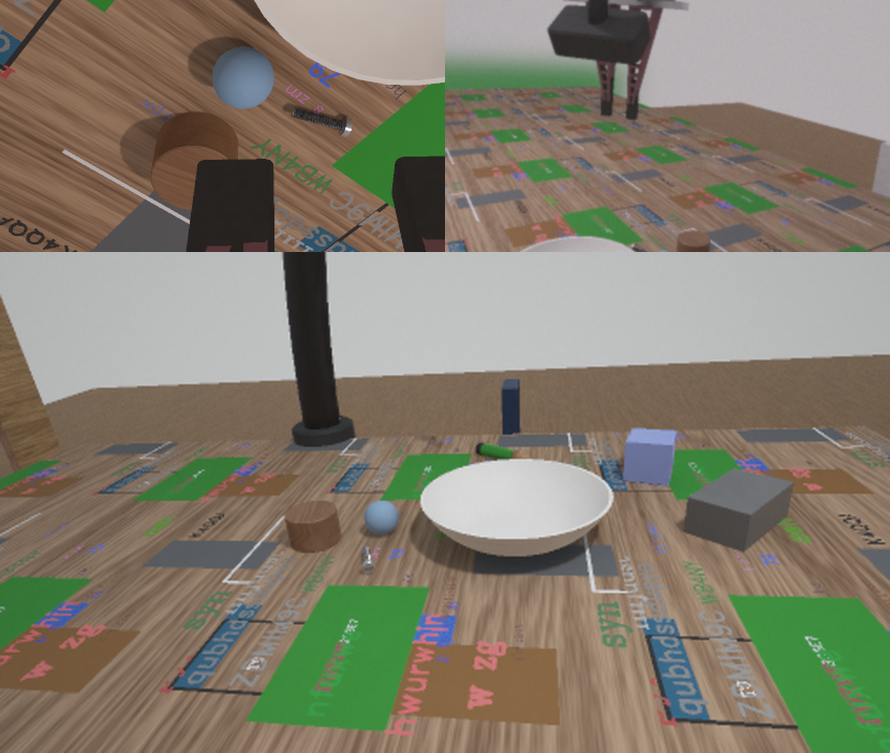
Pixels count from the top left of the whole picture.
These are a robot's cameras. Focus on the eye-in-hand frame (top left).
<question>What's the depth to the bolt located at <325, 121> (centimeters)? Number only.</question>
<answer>37.1</answer>
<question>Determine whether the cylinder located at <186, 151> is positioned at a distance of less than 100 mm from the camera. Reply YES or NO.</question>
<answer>NO</answer>
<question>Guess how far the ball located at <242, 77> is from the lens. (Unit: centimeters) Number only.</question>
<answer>32.9</answer>
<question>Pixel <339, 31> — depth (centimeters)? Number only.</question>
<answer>31.6</answer>
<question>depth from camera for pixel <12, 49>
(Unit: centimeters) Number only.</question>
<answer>35.9</answer>
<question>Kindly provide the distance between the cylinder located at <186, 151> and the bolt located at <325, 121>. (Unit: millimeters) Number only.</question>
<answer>79</answer>
